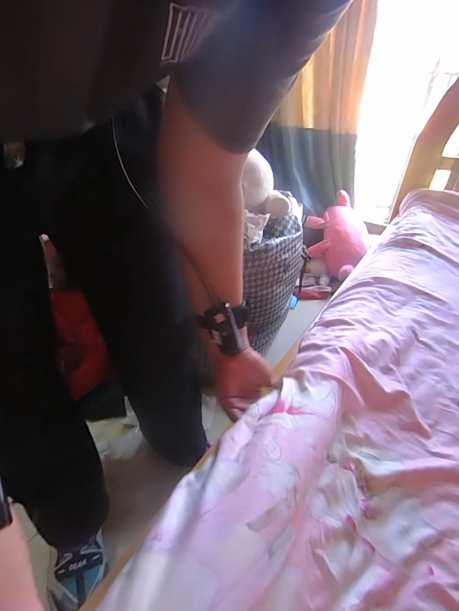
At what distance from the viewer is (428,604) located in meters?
0.394

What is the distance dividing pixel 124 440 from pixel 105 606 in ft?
2.556

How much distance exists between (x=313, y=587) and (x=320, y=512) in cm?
7.7

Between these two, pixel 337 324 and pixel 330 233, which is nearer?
pixel 337 324

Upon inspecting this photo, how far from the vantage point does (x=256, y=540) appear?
0.289 metres

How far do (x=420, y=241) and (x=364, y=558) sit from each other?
103.4 cm

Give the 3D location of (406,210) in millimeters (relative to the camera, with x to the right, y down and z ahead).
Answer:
(722, -390, 1327)

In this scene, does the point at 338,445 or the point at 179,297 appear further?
the point at 179,297

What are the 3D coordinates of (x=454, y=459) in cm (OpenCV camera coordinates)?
(36.9, 25.3, 53.4)

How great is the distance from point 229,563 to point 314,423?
0.698 feet

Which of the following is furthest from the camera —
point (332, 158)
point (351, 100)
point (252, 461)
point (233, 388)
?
point (332, 158)

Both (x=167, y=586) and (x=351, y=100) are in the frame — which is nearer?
(x=167, y=586)

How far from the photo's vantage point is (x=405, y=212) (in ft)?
4.337

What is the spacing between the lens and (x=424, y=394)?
2.148 ft

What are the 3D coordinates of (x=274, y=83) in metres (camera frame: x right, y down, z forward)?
(0.041, -0.203, 0.297)

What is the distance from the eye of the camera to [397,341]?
73.0 cm

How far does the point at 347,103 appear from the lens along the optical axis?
1.491m

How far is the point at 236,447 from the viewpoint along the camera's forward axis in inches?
14.75

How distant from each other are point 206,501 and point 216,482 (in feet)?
0.070

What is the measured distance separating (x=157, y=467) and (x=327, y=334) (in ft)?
2.051

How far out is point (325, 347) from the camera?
61.9 cm

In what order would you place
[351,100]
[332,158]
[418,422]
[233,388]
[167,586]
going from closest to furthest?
[167,586], [233,388], [418,422], [351,100], [332,158]

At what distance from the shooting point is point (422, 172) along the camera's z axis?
136.2 cm
